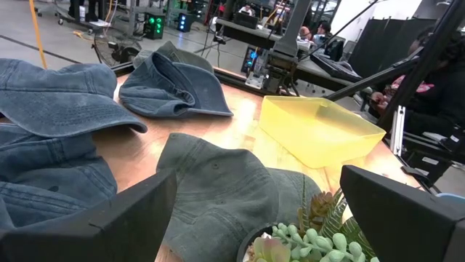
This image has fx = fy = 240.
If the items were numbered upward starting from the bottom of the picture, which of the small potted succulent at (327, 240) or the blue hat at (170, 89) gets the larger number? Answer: The blue hat.
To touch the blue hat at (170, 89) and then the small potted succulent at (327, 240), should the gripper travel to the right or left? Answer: Right.
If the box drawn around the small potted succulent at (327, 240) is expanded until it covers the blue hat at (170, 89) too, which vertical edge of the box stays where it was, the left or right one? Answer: Right.
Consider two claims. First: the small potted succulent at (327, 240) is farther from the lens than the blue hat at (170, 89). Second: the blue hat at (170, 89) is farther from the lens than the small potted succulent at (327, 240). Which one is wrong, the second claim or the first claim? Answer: The first claim.
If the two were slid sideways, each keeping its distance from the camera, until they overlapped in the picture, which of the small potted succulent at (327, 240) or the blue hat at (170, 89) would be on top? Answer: The small potted succulent.
